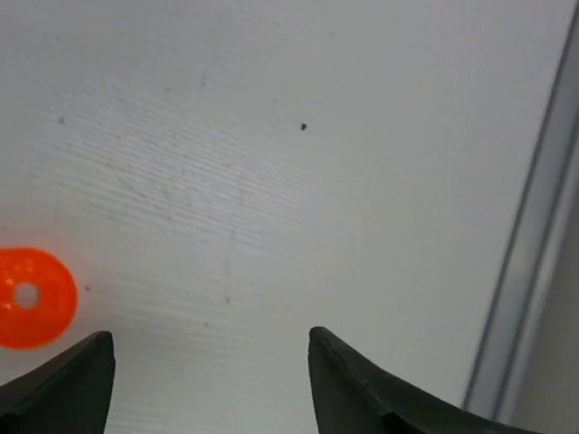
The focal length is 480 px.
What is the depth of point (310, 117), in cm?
26.9
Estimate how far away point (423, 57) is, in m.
0.286
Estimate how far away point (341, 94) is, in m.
0.273
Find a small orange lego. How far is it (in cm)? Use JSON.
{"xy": [21, 287], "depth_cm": 22.4}
